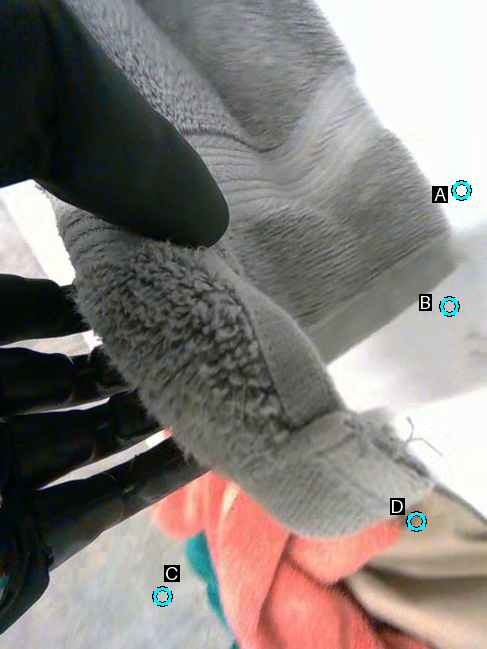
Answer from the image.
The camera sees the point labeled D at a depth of twenty-three centimetres.
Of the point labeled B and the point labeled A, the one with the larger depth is the point labeled B.
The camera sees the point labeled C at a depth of fifty-eight centimetres.
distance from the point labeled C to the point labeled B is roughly sixty centimetres
